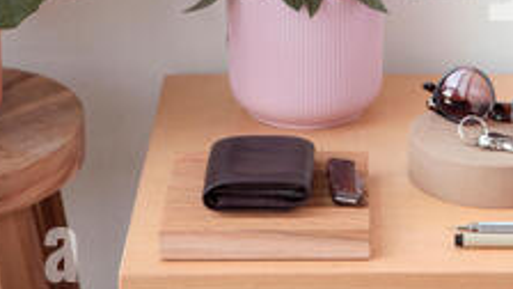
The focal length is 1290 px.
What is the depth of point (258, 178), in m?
1.135
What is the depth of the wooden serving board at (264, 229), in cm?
110.3
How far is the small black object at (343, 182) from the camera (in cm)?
117.0
